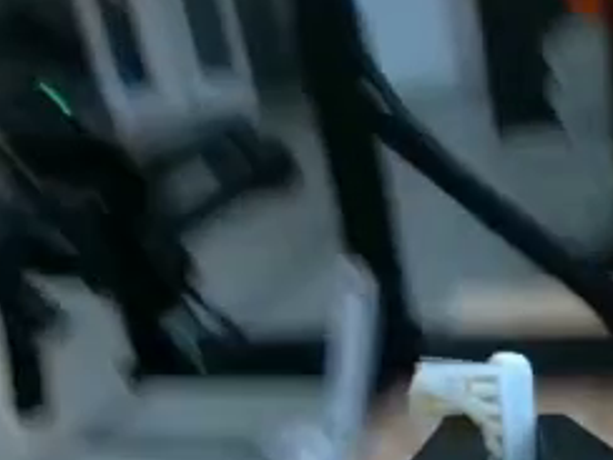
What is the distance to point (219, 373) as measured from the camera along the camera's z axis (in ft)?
2.406

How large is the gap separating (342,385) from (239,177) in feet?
1.123

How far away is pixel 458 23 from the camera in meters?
4.645

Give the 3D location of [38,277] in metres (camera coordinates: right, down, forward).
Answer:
(-0.181, 0.035, 0.585)

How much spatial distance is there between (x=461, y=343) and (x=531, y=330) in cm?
6.1

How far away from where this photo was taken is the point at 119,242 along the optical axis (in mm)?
716

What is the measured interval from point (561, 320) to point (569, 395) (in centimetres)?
10.0

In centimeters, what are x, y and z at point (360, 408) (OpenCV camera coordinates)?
(4.1, 13.2, 58.8)

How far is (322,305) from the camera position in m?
2.989

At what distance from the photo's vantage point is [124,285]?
0.739 m

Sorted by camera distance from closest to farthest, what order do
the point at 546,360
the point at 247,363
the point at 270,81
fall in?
the point at 546,360, the point at 247,363, the point at 270,81

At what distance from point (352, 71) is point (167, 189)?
0.851 feet

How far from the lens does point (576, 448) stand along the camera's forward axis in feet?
0.279

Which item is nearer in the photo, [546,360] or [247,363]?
[546,360]

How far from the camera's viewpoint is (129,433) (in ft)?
8.119

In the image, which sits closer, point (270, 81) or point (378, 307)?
point (378, 307)

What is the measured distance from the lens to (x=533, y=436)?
0.304 feet

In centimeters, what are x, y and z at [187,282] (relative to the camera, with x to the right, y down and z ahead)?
(-10.7, 5.0, 76.8)

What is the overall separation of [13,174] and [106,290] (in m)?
0.138

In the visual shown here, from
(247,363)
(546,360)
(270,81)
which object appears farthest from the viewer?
(270,81)

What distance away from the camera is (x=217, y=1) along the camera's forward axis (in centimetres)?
512.9

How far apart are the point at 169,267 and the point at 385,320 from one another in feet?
0.695

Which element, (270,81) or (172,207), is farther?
(270,81)
